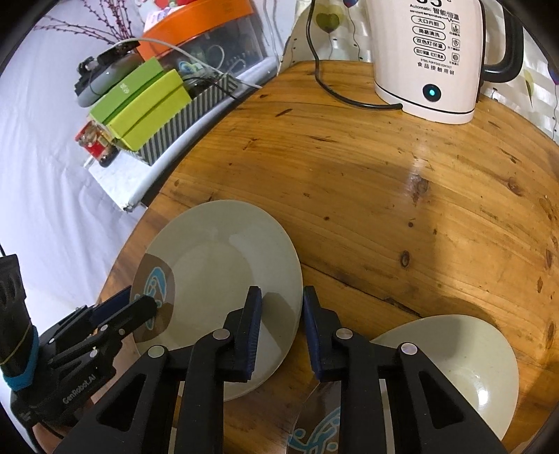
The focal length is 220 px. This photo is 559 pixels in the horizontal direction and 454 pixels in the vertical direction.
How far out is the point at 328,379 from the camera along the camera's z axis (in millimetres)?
63

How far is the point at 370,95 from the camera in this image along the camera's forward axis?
0.696 ft

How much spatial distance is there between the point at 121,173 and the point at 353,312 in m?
0.458

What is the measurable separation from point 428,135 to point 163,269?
0.280 metres

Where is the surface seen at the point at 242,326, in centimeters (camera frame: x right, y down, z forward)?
(-1.5, 3.8, 8.4)

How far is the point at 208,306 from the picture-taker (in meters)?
0.141

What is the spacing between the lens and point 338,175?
166mm

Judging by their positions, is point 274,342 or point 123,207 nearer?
point 274,342

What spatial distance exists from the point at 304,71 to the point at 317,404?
0.437 metres

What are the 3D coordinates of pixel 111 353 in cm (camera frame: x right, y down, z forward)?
(-11.0, 7.6, 9.2)

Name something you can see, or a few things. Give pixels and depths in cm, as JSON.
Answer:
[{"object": "wooden table", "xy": [384, 196], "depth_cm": 14.6}, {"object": "plate", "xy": [224, 279], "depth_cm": 14.5}]

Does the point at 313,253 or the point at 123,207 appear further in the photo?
the point at 123,207

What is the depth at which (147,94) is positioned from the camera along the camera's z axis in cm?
24.4

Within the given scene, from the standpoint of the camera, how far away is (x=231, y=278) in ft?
0.472

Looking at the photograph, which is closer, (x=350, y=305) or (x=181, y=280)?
(x=350, y=305)

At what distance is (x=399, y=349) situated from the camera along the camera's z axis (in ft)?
0.206

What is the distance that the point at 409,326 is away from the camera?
0.088 metres

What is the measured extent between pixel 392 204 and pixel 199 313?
162 mm
